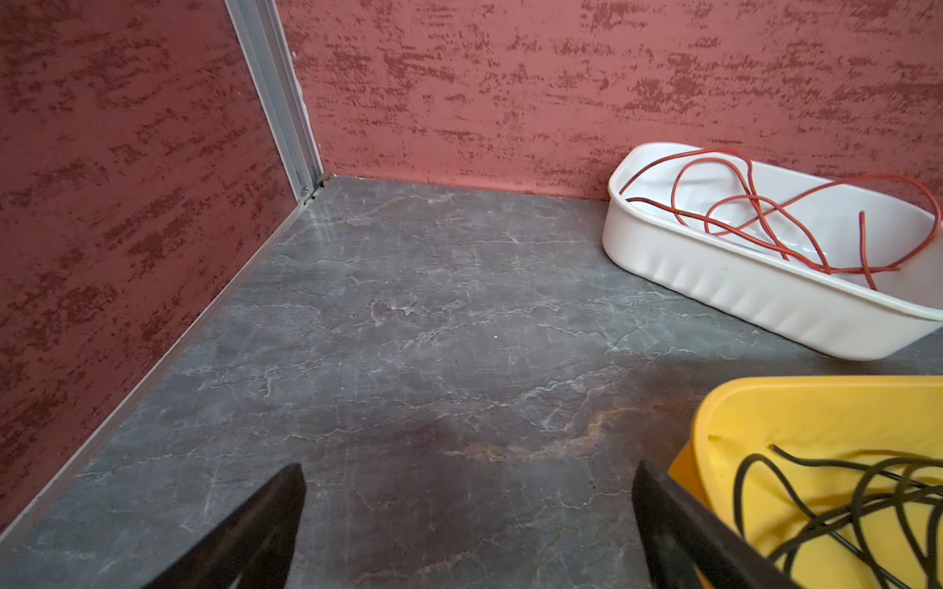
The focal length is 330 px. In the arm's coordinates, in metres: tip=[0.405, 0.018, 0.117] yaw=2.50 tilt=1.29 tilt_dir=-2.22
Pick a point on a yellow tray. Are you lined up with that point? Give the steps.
Yellow tray: pixel (820, 415)
Where the gripper would land, going straight down: (459, 568)
Offset right in the image ≈ 0.198 m
Offset up in the image ≈ 0.053 m
Image right, in the arm's axes = (cos(yaw), sin(yaw)) = (cos(2.50), sin(2.50)) = (-0.801, 0.598)
Image up, in the arm's axes = (-sin(yaw), cos(yaw)) = (-0.598, -0.801)
Move = offset right × image right + offset up × image up = 0.198 × (-0.801, 0.598) + 0.053 × (-0.598, -0.801) = (-0.190, 0.076) m
New position = tip + move = (0.405, 0.018) + (-0.190, 0.076) = (0.215, 0.094) m
Length of the move = √((-0.190)² + 0.076²) = 0.205 m
Lined up (within 0.02 m)? 0.205 ≥ 0.02, so no
